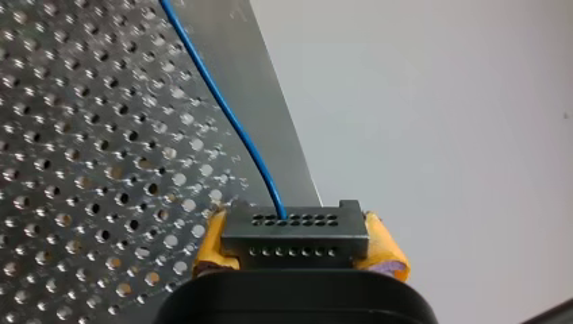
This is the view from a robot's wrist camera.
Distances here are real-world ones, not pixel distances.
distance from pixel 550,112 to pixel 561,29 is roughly 7.9cm
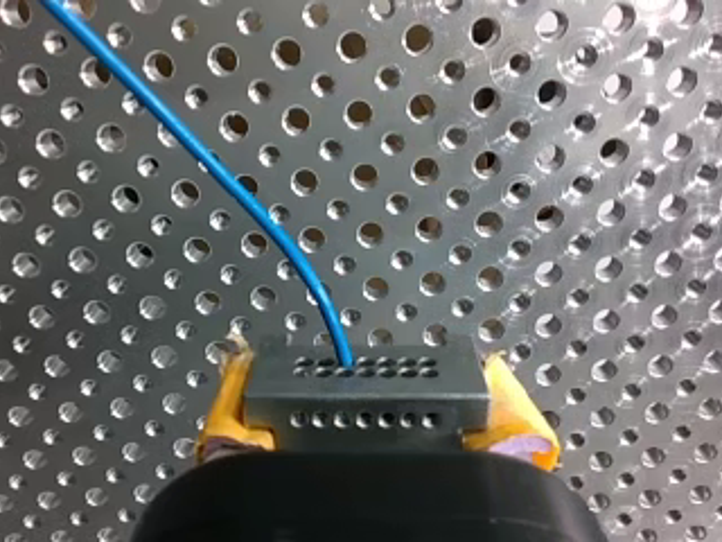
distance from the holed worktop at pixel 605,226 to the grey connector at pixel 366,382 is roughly 14.4cm
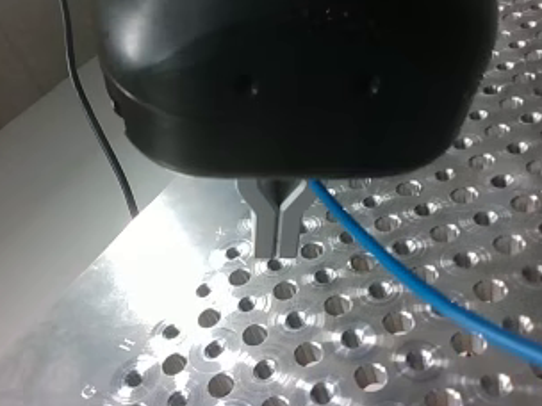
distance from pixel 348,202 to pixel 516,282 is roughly 6.9cm
